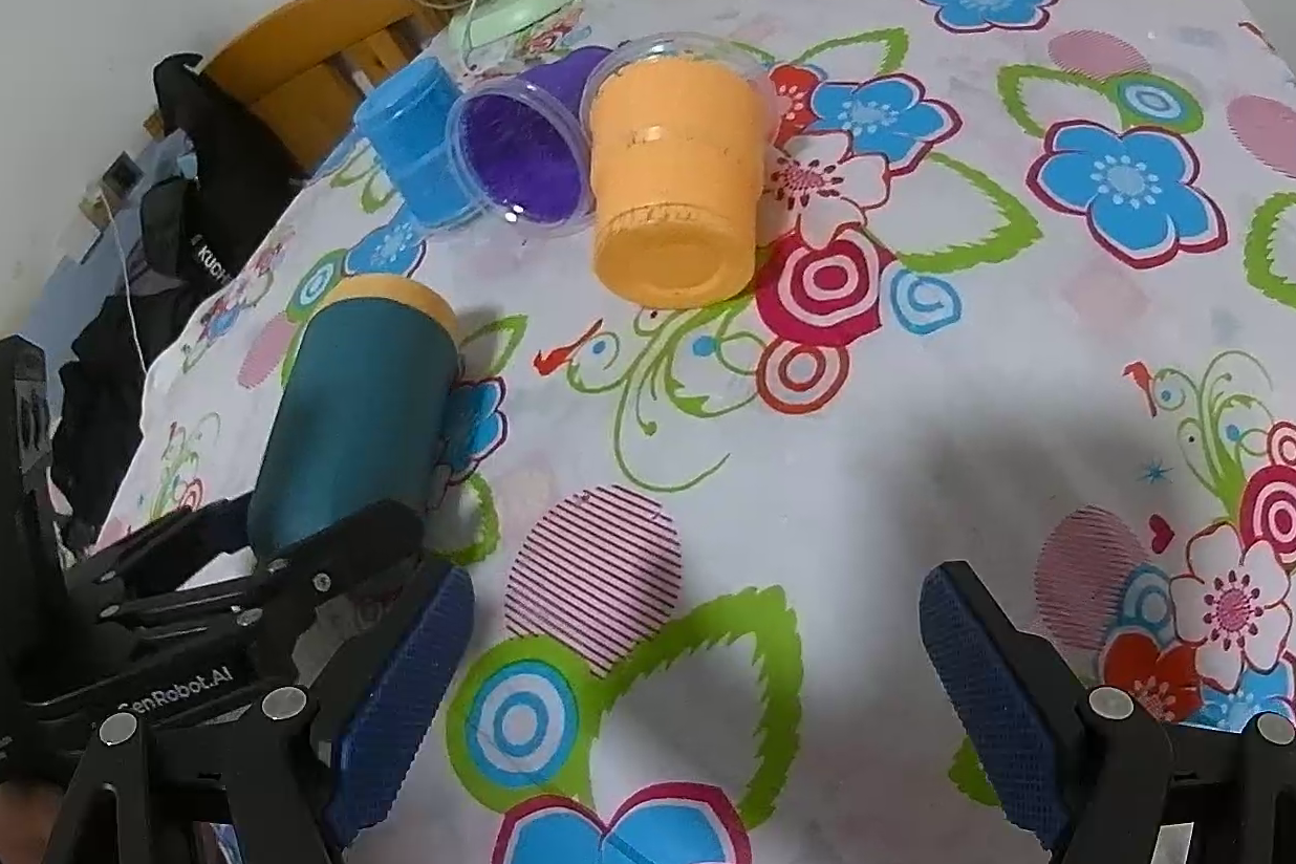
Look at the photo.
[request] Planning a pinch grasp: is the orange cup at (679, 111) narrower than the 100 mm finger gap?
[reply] Yes.
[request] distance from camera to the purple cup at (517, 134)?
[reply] 289 mm.
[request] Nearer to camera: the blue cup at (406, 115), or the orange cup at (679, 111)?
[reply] The orange cup.
